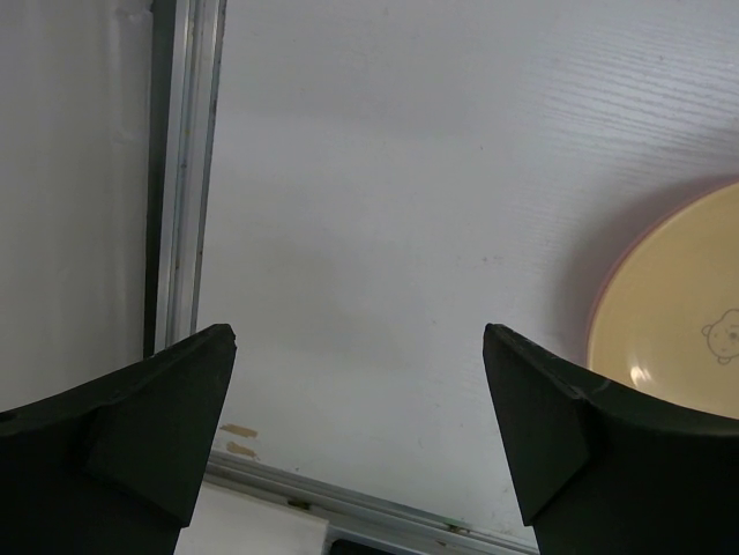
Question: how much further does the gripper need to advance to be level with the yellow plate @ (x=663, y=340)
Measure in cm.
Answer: That'd be 6.3 centimetres.

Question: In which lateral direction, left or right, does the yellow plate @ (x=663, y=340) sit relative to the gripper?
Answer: Right!

